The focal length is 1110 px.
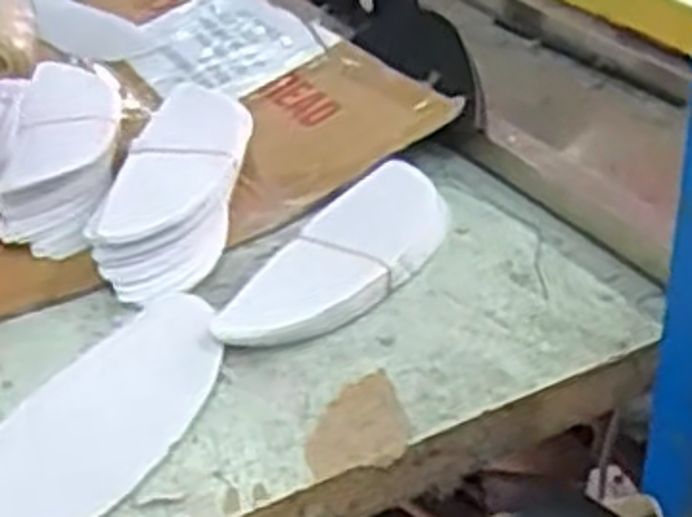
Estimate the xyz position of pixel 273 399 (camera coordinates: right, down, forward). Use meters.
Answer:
(-0.041, 0.080, 0.632)

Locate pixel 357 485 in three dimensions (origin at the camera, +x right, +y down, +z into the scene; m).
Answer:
(0.006, 0.119, 0.583)

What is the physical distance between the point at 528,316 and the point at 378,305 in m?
0.092

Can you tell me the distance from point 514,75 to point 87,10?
476 millimetres

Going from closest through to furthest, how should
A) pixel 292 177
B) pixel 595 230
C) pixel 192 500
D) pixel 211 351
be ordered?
pixel 192 500 < pixel 211 351 < pixel 595 230 < pixel 292 177

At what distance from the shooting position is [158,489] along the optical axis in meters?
0.573

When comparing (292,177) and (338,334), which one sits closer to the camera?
(338,334)

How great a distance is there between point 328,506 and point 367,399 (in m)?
0.071

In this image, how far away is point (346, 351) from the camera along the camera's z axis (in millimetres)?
666

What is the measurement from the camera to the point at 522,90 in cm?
94.1

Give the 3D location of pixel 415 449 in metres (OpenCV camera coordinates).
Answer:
(0.037, 0.102, 0.595)

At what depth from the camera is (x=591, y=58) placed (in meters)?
0.960

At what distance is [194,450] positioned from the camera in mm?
596

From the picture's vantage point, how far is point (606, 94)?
926 millimetres

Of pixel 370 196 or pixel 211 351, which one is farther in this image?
pixel 370 196

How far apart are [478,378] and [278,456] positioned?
0.126 metres

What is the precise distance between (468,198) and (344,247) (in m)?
0.130

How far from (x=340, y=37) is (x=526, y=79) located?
16.6cm

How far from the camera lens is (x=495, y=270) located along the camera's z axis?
2.389 ft

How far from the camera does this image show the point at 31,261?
0.761m

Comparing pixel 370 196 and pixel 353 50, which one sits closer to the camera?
pixel 370 196

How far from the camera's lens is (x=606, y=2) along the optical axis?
99.4 centimetres

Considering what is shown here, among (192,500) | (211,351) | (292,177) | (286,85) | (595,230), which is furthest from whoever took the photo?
(286,85)
